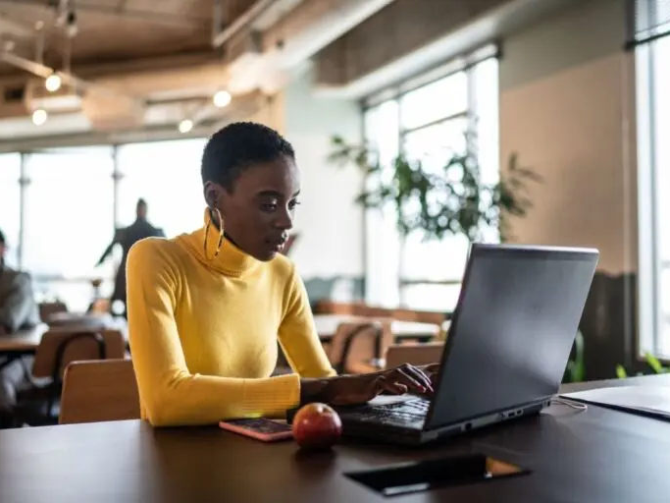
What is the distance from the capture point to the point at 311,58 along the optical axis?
828 centimetres

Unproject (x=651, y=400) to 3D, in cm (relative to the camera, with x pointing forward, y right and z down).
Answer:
(162, 66, 31)

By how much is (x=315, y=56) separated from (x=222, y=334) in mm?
7020

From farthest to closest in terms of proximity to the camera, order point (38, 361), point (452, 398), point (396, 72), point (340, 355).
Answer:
point (396, 72), point (340, 355), point (38, 361), point (452, 398)

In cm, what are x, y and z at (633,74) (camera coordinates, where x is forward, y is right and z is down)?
(491, 189, -112)

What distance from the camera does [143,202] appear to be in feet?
21.2

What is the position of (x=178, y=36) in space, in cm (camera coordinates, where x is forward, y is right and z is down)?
(837, -171, -233)

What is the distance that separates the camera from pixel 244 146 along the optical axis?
1.64 meters

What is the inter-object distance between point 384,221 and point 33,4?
162 inches

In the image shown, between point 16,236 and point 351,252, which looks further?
point 16,236

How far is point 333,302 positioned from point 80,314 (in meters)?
4.29

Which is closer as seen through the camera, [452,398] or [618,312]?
[452,398]

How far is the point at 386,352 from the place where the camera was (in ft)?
9.43

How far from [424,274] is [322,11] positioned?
9.86ft

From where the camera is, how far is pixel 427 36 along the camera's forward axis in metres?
6.54

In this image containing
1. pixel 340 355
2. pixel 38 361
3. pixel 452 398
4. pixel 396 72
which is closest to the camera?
pixel 452 398

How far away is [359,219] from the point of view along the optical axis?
28.8 feet

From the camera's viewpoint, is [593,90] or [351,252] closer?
[593,90]

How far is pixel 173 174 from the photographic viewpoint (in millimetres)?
10045

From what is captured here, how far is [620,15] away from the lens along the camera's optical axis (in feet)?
16.4

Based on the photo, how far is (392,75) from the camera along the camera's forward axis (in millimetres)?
7638

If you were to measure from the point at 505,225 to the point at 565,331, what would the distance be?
172 inches

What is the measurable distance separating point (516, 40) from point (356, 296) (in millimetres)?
3630
